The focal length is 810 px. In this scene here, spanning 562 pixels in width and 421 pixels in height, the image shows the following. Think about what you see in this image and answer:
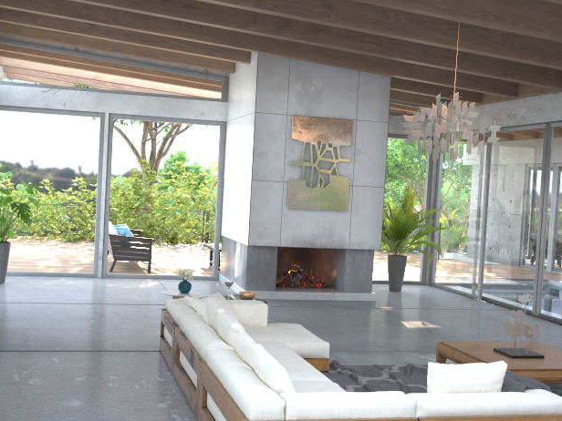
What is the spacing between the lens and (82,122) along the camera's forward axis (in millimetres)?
13030

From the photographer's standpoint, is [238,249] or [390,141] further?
[390,141]

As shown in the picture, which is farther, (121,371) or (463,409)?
(121,371)

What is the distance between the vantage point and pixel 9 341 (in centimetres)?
784

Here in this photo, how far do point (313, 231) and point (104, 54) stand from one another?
14.9 ft

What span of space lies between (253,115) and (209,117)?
200cm

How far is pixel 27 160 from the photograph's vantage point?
12837 mm

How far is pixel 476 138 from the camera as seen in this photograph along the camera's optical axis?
252 inches

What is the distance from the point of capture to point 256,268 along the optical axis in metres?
11.8

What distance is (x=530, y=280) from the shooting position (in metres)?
11.7

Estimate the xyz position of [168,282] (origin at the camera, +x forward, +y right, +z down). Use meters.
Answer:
(13.06, -1.82, 1.16)

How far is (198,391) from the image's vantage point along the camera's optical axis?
18.3 ft

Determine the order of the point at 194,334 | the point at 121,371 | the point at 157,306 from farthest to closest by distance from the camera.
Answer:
the point at 157,306 → the point at 121,371 → the point at 194,334

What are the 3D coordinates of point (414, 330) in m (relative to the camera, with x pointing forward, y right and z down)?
(9.75, 1.61, 1.45)

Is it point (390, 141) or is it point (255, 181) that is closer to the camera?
point (255, 181)

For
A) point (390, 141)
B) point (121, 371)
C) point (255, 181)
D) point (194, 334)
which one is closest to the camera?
point (194, 334)

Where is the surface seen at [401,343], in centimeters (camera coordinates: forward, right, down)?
(883, 132, 146)

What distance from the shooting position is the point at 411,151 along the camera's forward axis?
47.7ft

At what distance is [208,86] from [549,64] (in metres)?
5.98

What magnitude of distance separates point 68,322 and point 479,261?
680 cm

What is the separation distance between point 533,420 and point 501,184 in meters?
8.37

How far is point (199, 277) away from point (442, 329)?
196 inches

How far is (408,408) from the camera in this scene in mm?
4455
